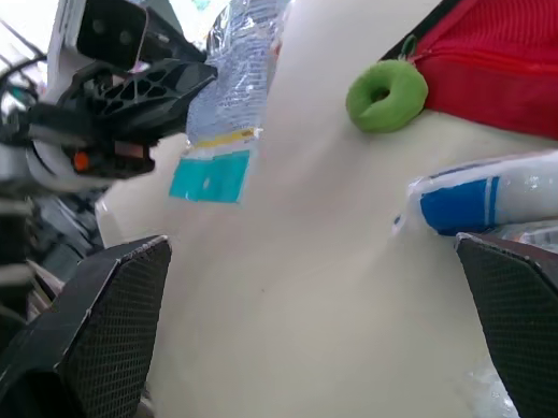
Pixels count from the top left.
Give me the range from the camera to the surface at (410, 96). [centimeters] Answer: The surface at (410, 96) sits about 30.2cm away.
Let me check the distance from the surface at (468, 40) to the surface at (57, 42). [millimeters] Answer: roughly 274mm
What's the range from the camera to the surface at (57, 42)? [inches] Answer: I'd estimate 9.5in.
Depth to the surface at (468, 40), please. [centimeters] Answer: The depth is 30.6cm.
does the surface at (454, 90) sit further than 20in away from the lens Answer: no
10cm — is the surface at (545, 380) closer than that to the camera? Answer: yes
